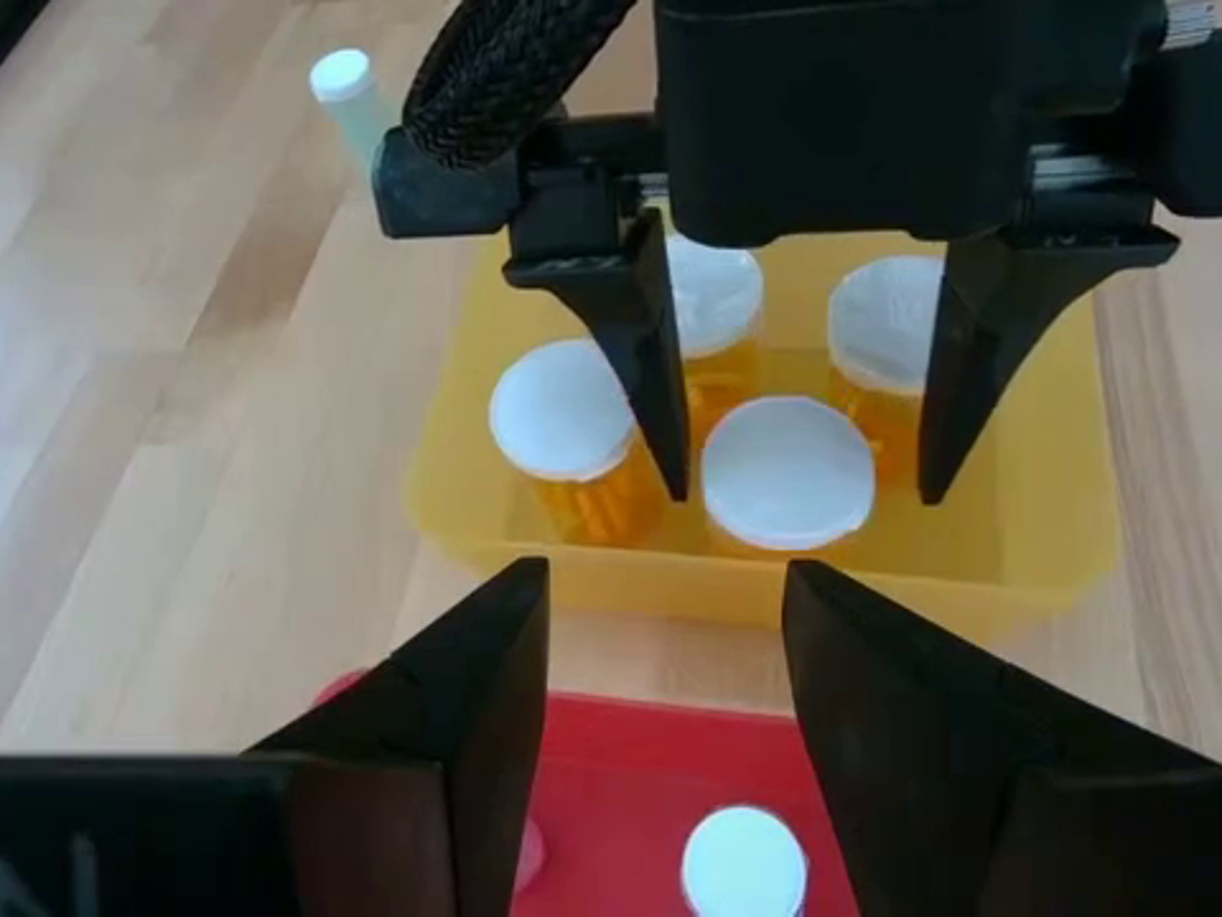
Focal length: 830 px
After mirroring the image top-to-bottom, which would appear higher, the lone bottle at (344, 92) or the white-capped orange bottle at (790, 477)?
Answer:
the white-capped orange bottle
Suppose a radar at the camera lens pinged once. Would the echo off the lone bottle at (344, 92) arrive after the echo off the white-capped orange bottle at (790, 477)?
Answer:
yes
